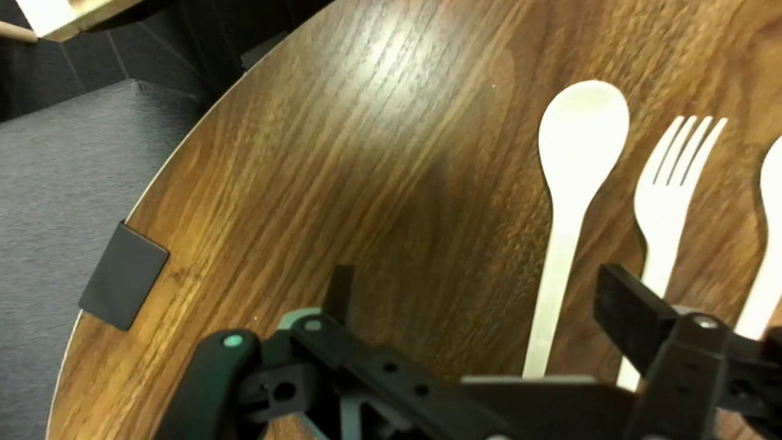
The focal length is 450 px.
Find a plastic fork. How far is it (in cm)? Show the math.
Pixel: (663, 208)
Edge pixels: (637, 187), (688, 206)
Span in the image = √((688 − 637)² + (206 − 187)²) = 54 px
Real span ≈ 2.5 cm
Distance = focal length × real span ÷ span in the image = 450 × 2.5 ÷ 54 = 20.8 cm
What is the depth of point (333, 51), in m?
0.196
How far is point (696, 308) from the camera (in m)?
0.221
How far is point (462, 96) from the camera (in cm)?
20.0
